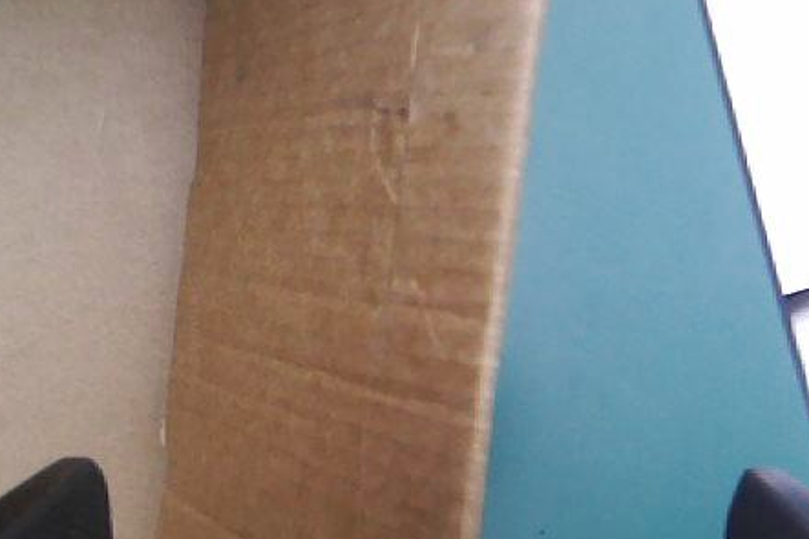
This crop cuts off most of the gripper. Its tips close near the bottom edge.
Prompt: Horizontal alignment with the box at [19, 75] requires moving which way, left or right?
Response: left

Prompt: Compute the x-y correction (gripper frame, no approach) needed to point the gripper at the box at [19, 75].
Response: 3.8 in left / 1.7 in up

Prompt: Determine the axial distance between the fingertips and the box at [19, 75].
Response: 4.7 in

